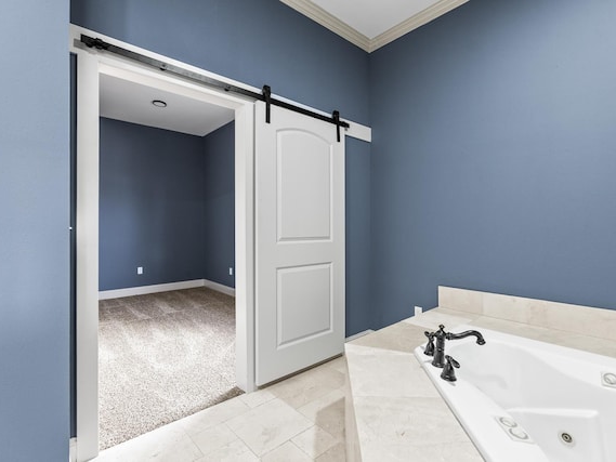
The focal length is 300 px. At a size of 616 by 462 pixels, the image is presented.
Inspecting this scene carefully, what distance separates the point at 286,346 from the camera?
7.45ft

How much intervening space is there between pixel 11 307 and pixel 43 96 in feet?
2.62

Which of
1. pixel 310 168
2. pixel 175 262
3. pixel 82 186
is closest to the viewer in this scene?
pixel 82 186

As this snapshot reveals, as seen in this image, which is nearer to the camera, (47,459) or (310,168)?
(47,459)

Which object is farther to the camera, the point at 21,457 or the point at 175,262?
the point at 175,262

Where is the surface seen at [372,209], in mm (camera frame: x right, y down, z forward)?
(641, -213, 2938)

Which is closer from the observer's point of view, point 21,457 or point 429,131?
point 21,457

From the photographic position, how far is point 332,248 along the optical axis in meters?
2.58

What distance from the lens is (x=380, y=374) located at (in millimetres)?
1281

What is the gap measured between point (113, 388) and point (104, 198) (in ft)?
11.4

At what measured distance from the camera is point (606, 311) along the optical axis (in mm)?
1613

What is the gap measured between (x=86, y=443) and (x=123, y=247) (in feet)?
12.9

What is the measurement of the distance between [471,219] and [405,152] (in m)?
0.83

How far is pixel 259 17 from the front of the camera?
2.16m

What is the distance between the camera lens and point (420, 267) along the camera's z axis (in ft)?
8.30

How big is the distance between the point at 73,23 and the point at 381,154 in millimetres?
2304

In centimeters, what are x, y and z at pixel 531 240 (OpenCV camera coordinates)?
(144, 6, 190)

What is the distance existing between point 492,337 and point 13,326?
2127 millimetres

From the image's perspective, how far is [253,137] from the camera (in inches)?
83.1

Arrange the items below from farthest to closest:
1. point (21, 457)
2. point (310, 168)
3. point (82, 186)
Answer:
point (310, 168), point (82, 186), point (21, 457)

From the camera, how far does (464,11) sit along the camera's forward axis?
223 centimetres

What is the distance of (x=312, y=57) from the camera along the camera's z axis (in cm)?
249

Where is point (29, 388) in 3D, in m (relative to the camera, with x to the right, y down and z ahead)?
(-1.02, 0.58, 1.13)
